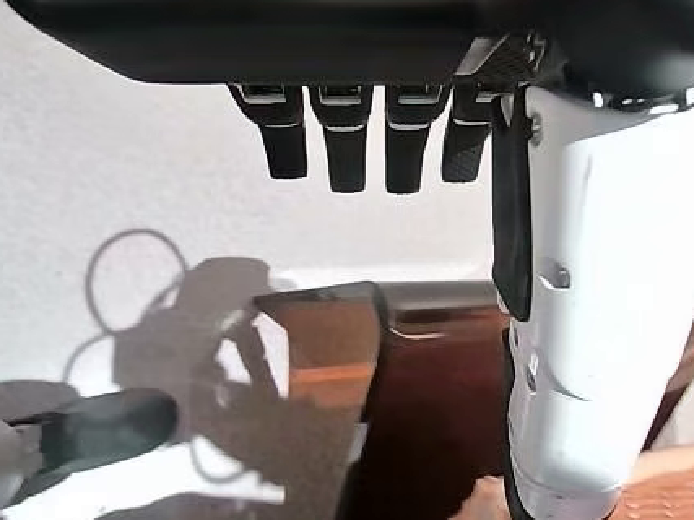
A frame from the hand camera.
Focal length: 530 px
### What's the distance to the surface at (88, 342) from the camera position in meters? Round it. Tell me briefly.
Estimated at 0.55 m.

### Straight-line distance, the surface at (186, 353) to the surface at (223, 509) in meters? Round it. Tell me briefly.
They're about 0.16 m apart.

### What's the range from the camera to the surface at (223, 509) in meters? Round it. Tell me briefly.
0.56 m from the camera.

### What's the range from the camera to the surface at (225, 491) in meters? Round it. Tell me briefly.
It's 0.56 m away.

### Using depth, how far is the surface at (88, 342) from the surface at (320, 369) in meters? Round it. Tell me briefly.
Close to 0.24 m.

